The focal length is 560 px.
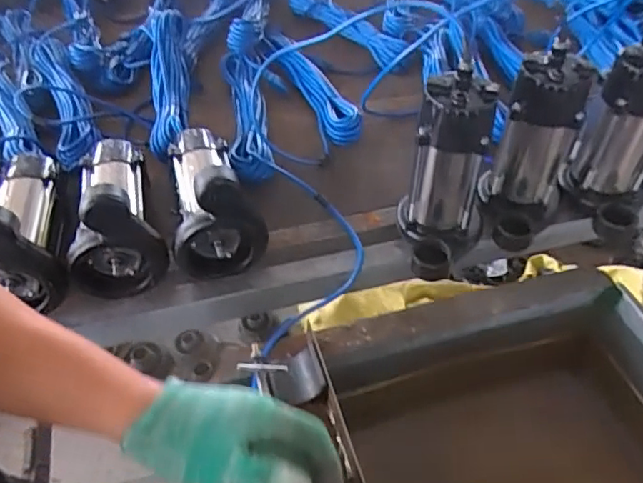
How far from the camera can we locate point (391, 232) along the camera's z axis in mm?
816

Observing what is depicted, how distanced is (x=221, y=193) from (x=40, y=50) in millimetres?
629

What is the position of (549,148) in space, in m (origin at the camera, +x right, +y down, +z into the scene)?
(0.300, -0.122, 0.740)

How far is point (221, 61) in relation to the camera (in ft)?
3.431

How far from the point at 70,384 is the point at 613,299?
2.221 ft

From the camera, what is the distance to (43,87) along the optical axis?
960 millimetres

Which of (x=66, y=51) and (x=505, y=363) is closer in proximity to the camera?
(x=505, y=363)

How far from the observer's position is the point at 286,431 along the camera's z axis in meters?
0.391

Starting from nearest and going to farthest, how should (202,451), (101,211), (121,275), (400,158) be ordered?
(202,451), (101,211), (121,275), (400,158)

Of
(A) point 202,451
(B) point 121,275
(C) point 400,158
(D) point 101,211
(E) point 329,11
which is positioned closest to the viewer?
(A) point 202,451

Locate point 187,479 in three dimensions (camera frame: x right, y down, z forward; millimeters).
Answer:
(-88, 157, 370)

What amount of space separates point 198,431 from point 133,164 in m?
0.536

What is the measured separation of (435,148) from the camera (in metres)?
0.681

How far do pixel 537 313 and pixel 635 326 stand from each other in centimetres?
12.8

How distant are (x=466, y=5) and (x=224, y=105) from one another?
0.522 meters

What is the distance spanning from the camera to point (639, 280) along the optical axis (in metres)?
1.387

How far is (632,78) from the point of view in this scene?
72.1 centimetres

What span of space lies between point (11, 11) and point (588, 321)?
4.044ft

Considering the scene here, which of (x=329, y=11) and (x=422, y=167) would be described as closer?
(x=422, y=167)

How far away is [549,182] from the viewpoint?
0.776m

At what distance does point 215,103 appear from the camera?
3.576 feet

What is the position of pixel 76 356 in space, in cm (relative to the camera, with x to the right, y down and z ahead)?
(-16.5, 7.7, 37.8)

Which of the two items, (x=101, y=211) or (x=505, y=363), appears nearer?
(x=101, y=211)
